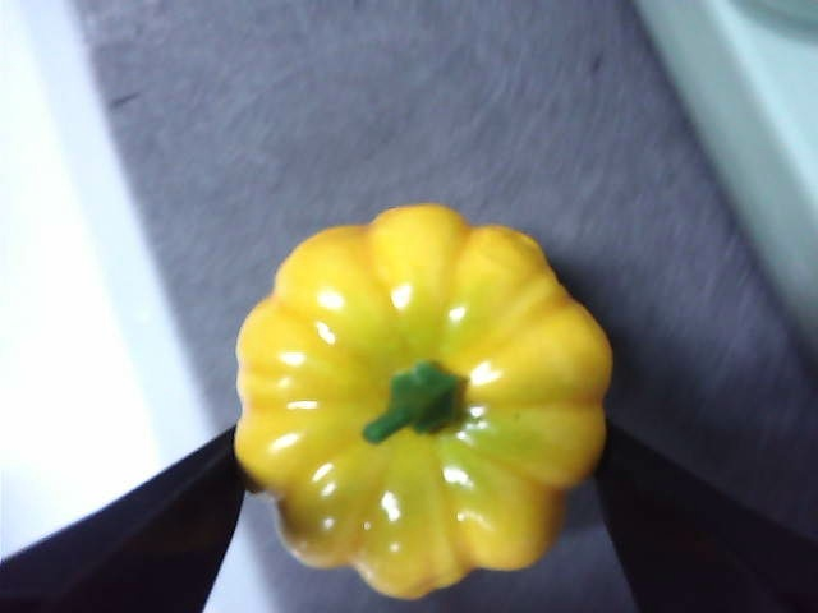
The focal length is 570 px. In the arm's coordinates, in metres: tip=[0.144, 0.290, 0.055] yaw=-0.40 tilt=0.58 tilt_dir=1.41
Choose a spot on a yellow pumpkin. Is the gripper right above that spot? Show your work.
Yellow pumpkin: at (422, 383)
Where the gripper would land: (423, 442)
Gap right in the picture ≈ 0.004 m
Gap up in the picture ≈ 0.010 m
Picture right, in the arm's axes = (cos(yaw), sin(yaw)) = (cos(-0.40), sin(-0.40)) = (0.921, -0.389)
Picture up, in the arm's axes = (-sin(yaw), cos(yaw)) = (0.389, 0.921)
Move = gap right · picture right + gap up · picture up = 0.004 · (0.921, -0.389) + 0.010 · (0.389, 0.921) = (0.008, 0.008) m
Target = tip + move = (0.144, 0.290) + (0.008, 0.008) = (0.152, 0.298) m
Length of the move = √(0.008² + 0.008²) = 0.011 m
Lined up (within 0.02 m)? 0.011 < 0.02, so yes
